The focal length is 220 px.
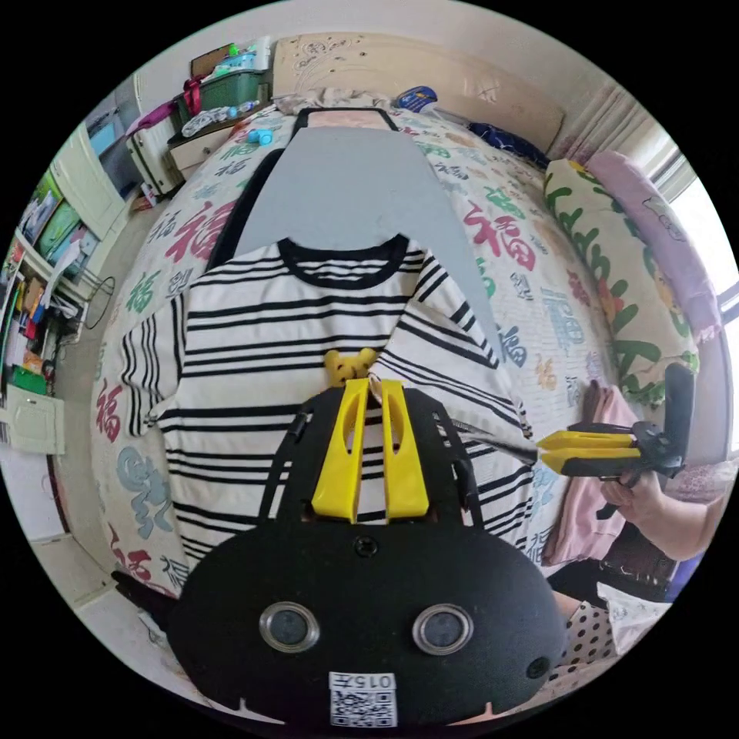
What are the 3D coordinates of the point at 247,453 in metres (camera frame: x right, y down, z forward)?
(-0.186, 0.114, 0.279)

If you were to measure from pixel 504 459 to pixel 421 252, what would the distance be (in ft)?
1.366

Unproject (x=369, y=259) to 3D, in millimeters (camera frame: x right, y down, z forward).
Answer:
(-5, -219, 371)

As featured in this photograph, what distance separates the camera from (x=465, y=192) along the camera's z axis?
1.654ft

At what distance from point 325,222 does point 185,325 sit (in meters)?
0.351

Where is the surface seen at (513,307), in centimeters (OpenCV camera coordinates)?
(32.4, -15.7, 41.7)

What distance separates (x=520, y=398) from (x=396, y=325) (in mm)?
268

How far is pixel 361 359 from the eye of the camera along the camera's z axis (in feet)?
1.066

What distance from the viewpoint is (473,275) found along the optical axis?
0.408 m

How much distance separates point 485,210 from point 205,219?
2.670ft

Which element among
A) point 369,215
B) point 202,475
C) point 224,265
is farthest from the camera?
point 369,215

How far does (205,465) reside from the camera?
0.869ft

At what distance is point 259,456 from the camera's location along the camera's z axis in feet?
0.921

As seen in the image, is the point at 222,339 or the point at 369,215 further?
the point at 369,215

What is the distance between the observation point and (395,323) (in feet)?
1.144

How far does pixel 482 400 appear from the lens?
33.6 cm

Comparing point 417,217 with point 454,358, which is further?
point 417,217

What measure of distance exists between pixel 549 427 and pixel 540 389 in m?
0.086

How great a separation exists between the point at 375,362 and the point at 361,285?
13.9 cm

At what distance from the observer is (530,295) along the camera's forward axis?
0.439 m

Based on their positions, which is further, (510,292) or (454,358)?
(510,292)

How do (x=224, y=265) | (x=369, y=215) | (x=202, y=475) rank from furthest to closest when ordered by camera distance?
(x=369, y=215), (x=224, y=265), (x=202, y=475)

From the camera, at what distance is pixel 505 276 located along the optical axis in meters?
0.433
